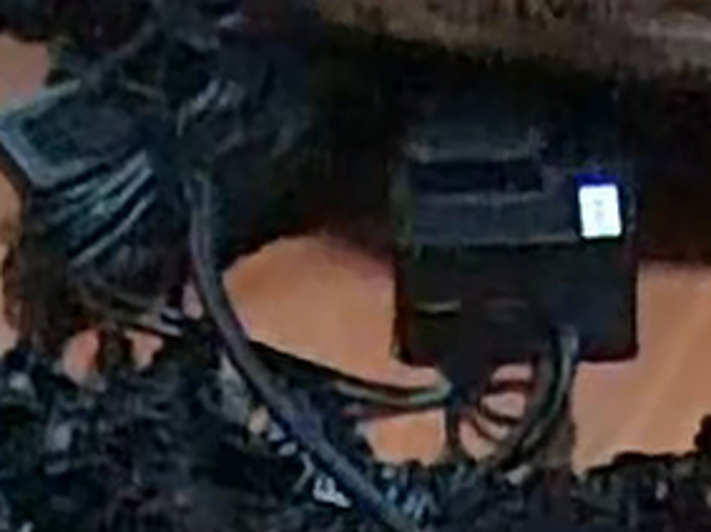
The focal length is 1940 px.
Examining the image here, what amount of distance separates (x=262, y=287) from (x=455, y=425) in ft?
0.34

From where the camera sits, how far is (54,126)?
24.54 inches

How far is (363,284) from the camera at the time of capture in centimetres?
63.1

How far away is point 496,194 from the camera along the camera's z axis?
57.7cm

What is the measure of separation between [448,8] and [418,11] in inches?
0.44

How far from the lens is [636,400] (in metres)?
0.59

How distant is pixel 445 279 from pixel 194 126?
104 millimetres

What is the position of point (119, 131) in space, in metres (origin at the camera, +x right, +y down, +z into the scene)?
(-0.075, -0.043, 0.618)

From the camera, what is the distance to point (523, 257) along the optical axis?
56.2 cm

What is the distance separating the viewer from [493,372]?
1.887ft

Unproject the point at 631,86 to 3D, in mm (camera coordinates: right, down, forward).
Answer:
(85, -55, 595)

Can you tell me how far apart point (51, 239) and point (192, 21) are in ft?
0.59

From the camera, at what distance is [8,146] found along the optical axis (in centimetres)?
62.9

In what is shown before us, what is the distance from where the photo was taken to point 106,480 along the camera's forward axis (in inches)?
16.39

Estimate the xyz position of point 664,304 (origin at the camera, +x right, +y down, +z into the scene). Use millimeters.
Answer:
(97, 12, 607)

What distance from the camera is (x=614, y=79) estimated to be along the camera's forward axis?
594 mm
